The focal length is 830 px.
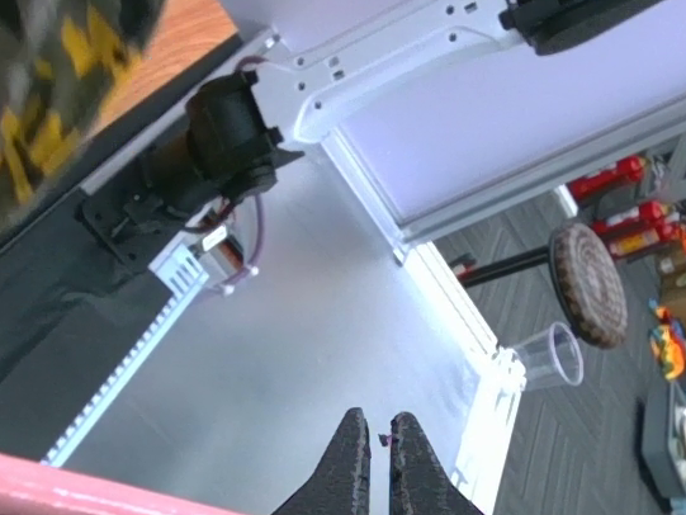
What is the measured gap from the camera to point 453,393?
3.282 ft

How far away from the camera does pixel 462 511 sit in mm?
95

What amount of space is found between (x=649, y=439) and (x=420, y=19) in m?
3.516

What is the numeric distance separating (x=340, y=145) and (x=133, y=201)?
352 millimetres

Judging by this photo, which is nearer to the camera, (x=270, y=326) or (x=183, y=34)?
(x=270, y=326)

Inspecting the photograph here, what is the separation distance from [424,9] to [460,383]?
56.1 cm

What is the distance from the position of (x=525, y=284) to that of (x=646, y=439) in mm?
1090

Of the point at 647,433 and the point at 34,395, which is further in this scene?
the point at 647,433

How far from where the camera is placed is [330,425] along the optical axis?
79.7 centimetres

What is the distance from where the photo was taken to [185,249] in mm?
732

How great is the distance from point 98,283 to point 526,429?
2442 millimetres

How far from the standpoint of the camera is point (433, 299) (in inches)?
40.93

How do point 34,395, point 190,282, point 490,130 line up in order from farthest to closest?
point 490,130
point 190,282
point 34,395

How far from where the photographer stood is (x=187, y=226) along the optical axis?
0.734m

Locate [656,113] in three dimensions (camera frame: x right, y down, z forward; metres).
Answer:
(0.329, -0.150, 0.858)

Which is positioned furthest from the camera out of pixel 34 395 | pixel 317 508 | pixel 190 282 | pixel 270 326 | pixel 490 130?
pixel 490 130

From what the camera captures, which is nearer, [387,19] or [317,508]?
[317,508]

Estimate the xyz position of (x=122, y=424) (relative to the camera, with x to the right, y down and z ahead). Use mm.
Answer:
(-164, 125, 615)

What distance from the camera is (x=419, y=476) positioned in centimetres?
10.6

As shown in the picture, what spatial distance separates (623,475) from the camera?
3399 mm

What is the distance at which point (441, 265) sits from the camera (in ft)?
3.563

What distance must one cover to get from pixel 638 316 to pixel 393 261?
3.450 m

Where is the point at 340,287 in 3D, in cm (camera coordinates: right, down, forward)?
(-0.2, 3.4, 89.4)
